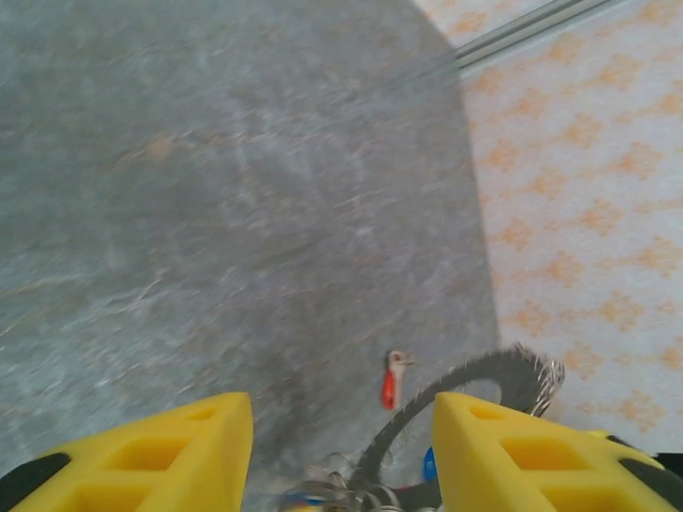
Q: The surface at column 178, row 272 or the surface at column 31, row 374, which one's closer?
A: the surface at column 31, row 374
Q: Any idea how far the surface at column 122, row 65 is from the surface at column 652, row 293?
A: 0.689 m
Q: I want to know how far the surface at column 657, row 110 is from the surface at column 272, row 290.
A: 0.638 m
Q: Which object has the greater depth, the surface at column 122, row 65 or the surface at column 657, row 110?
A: the surface at column 657, row 110
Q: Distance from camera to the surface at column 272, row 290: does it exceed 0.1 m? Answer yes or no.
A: yes
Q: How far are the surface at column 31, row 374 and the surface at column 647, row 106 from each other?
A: 0.774 m
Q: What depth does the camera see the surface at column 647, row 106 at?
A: 0.607 m
